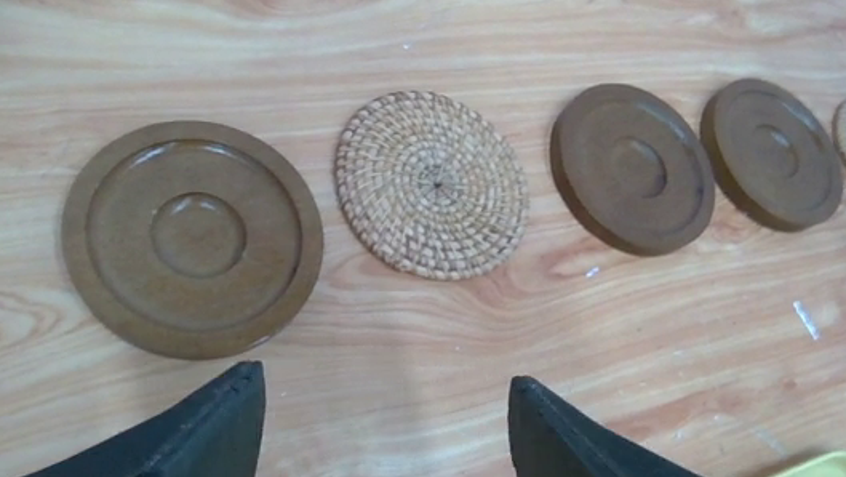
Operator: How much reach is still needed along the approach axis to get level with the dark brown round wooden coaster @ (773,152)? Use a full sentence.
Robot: The axial distance from the jaws to the dark brown round wooden coaster @ (773,152) is 265 millimetres.
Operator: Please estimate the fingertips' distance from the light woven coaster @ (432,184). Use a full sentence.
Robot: The Euclidean distance from the gripper fingertips to the light woven coaster @ (432,184) is 192 millimetres.
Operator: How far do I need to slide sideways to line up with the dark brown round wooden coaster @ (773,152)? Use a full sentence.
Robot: The lateral move that lines the hand up with the dark brown round wooden coaster @ (773,152) is 250 millimetres right.
